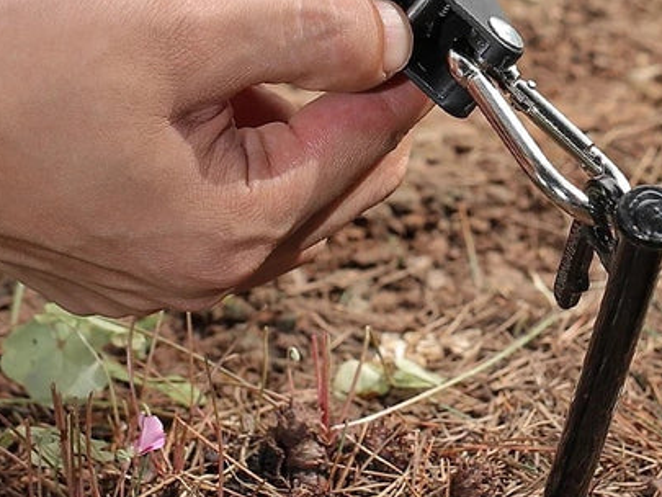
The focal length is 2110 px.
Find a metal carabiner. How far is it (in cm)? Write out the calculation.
Location: (525, 143)
Opposite edges: (453, 51), (620, 193)
Apparent size = sqrt((620 - 453)^2 + (193 - 51)^2) = 219 px
True size: about 4.8 cm
Distance from the camera = focal length * true size / apparent size = 2110 * 4.8 / 219 = 46.2 cm
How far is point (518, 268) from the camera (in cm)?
62.5
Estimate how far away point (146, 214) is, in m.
0.48
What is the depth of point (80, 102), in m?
0.46
